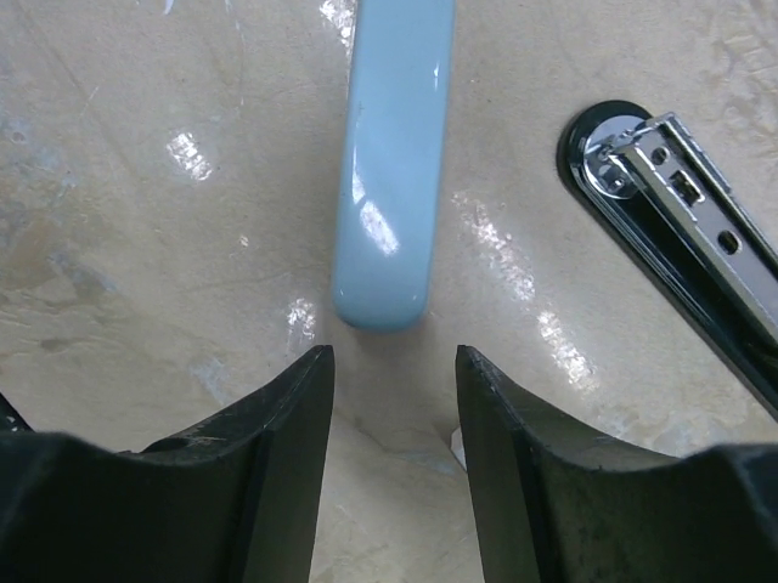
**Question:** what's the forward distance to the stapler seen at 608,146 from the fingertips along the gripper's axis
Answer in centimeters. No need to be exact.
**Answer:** 6 cm.

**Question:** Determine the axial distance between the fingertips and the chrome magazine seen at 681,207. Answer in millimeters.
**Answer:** 35 mm.

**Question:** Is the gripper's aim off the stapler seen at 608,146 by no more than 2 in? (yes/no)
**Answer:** No.

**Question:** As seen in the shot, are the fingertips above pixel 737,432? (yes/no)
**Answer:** Yes.

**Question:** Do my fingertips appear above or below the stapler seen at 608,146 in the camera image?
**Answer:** Below.

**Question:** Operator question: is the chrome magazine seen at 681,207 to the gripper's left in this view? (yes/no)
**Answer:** No.

